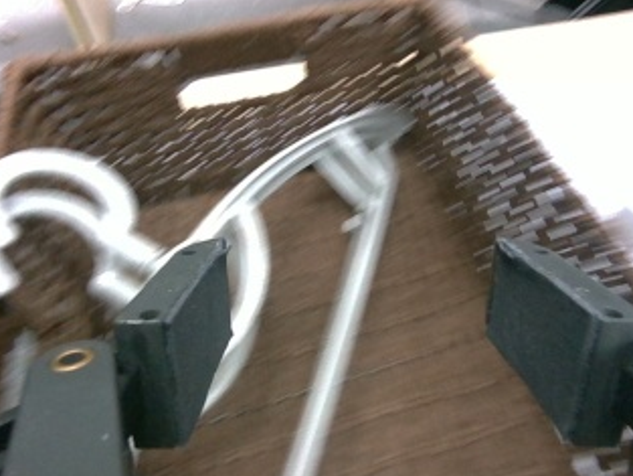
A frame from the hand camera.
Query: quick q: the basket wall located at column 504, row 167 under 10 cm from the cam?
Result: nope
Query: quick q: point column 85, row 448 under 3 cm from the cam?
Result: nope
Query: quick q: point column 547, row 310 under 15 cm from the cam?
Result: yep
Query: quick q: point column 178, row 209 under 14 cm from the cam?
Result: nope
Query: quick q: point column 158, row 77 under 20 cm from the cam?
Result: nope
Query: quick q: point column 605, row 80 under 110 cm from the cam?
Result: yep
